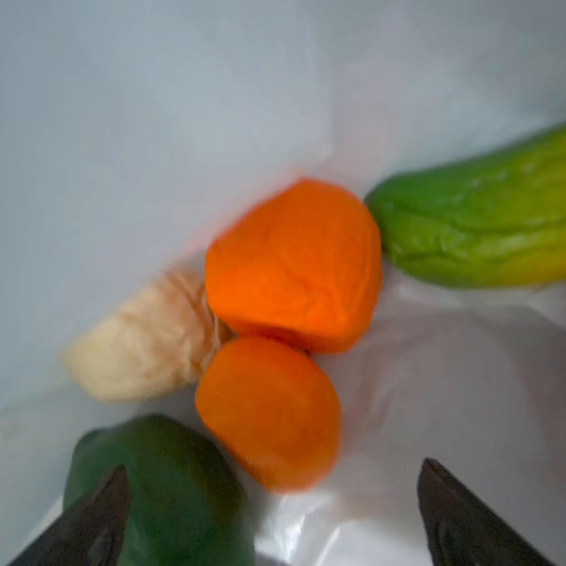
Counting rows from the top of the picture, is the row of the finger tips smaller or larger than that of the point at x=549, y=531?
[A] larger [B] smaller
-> B
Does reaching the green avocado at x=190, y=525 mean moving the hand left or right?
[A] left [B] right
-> A
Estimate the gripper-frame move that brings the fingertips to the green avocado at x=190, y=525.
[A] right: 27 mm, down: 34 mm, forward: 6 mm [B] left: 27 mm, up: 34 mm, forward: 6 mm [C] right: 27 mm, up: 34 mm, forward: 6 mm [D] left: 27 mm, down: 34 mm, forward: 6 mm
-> D
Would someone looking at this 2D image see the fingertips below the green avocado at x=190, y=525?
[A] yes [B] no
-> B
